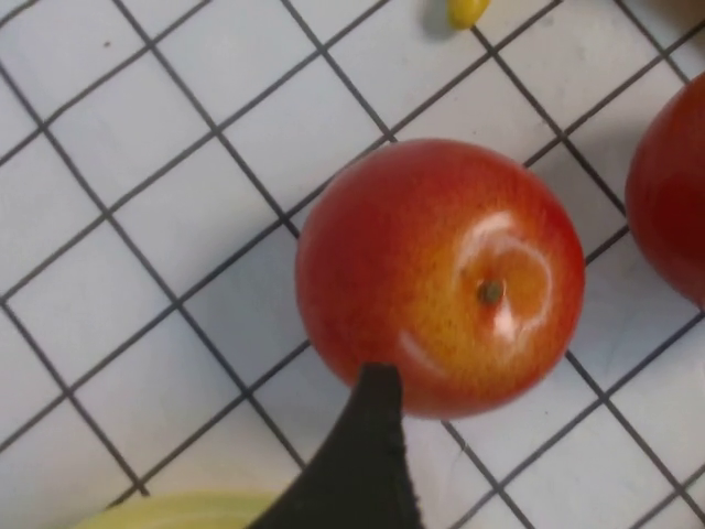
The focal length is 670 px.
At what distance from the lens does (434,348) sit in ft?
0.535

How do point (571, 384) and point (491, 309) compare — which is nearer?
point (491, 309)

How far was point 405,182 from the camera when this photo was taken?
169 millimetres

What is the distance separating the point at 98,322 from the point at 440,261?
0.137 metres

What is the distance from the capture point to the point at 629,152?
0.794 ft

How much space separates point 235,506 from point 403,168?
124 millimetres

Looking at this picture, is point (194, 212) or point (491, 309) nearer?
point (491, 309)

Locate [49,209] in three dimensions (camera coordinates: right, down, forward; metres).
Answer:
(-0.108, -0.025, 0.243)

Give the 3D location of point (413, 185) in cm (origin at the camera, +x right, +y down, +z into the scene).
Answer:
(1.6, -2.4, 16.7)

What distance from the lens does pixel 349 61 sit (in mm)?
248

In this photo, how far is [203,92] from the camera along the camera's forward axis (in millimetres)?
247

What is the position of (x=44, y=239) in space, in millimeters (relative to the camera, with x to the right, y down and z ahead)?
(-109, -14, 242)

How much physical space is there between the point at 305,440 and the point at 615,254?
128 mm

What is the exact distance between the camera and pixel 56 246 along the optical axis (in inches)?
9.53

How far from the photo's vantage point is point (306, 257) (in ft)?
0.599

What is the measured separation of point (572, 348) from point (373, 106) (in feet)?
0.368

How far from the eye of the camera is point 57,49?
0.817ft

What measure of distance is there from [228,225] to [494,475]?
0.128 meters

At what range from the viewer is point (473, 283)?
0.163 m
